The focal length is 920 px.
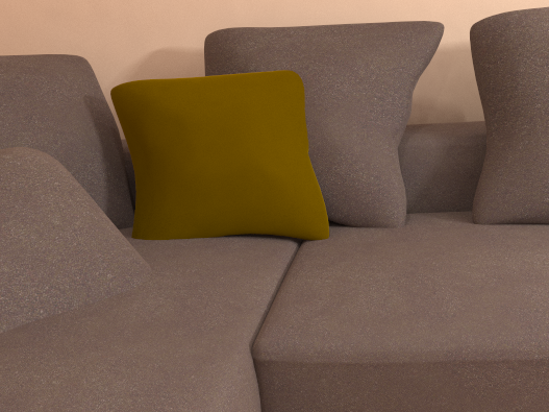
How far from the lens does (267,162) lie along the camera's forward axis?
253 centimetres

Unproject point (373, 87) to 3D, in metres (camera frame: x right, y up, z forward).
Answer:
(0.28, 0.34, 2.65)

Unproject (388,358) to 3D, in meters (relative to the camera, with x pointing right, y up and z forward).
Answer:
(0.23, -0.30, 1.83)

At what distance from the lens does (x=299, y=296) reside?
82.8 inches

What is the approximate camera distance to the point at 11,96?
264 centimetres

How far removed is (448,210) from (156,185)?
862mm

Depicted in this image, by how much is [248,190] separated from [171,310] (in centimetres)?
57

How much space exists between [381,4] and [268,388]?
5.28ft

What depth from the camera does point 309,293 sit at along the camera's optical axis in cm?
211

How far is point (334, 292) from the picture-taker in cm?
209

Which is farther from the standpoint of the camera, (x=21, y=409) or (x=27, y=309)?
(x=27, y=309)

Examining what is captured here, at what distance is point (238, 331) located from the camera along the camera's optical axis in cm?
195

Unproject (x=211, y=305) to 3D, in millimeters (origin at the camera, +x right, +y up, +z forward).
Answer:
(-140, -223, 2079)

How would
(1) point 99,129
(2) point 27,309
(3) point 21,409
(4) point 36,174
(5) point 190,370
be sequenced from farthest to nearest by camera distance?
(1) point 99,129 > (4) point 36,174 > (2) point 27,309 > (5) point 190,370 > (3) point 21,409

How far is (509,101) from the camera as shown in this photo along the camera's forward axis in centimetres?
251

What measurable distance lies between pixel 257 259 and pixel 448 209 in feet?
2.22

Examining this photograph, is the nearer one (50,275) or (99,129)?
(50,275)

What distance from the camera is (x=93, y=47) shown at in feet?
10.7

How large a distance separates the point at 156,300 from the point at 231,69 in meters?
0.97

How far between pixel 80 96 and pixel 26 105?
0.71 ft

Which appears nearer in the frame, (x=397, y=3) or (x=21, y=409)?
(x=21, y=409)

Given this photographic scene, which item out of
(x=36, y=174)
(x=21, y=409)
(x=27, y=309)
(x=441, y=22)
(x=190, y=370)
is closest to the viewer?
(x=21, y=409)

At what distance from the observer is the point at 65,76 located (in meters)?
2.84
